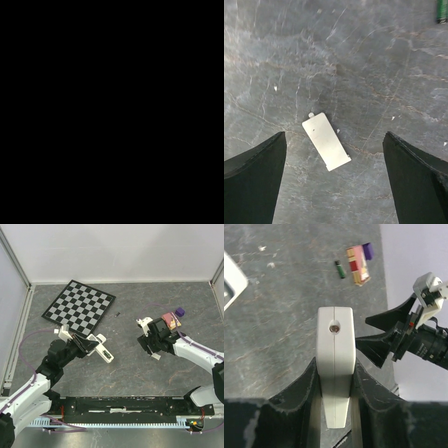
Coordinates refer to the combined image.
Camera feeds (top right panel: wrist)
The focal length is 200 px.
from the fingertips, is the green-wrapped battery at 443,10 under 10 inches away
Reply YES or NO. YES
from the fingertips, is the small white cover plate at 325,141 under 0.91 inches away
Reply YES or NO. NO
